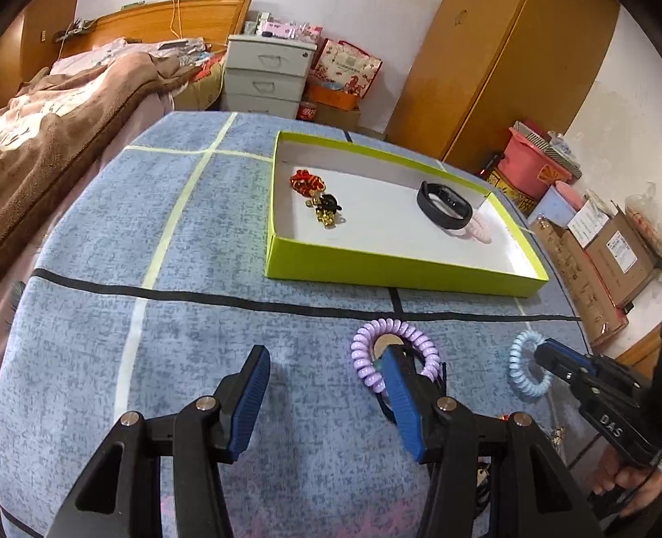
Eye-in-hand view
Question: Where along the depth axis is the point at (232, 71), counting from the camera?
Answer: The point at (232, 71) appears at a camera distance of 36.3 in.

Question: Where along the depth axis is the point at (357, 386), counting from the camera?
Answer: The point at (357, 386) appears at a camera distance of 5.2 in.

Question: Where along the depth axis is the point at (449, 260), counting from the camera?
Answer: The point at (449, 260) appears at a camera distance of 8.8 in.

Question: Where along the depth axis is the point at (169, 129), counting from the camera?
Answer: The point at (169, 129) appears at a camera distance of 9.5 in.

